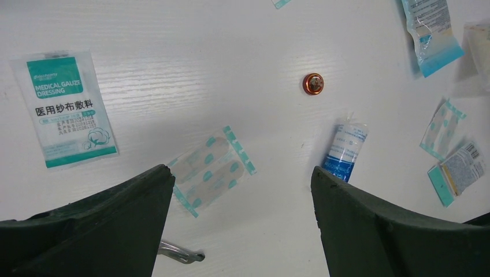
In this image, is the green label located at 55,74 less than 80 mm from the tips of the fingers?
No.
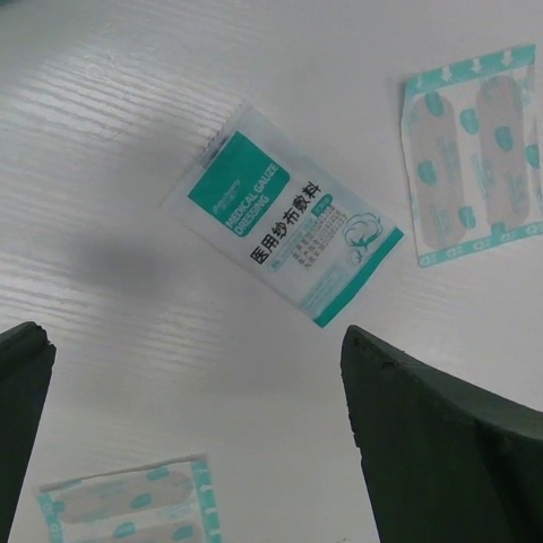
In this image, is the gauze dressing packet located at 253,197 less than 50 mm from the tips of the fingers?
No.
